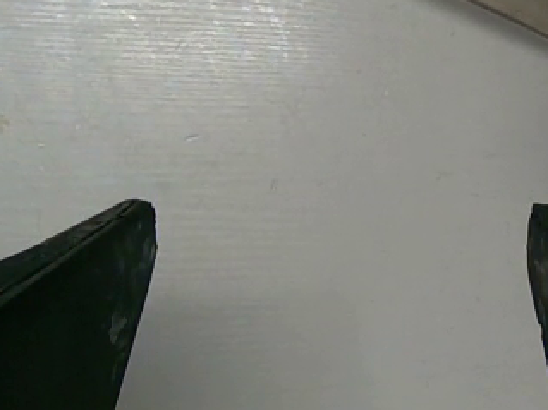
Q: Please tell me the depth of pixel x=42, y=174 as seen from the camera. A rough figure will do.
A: 329 mm
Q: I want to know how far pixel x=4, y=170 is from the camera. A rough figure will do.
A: 325 mm
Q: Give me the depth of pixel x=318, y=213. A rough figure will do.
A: 367 mm
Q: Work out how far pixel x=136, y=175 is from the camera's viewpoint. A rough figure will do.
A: 341 mm
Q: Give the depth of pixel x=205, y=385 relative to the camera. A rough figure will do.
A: 357 mm
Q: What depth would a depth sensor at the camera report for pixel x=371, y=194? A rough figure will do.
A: 375 mm
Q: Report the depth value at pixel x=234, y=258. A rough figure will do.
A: 356 mm
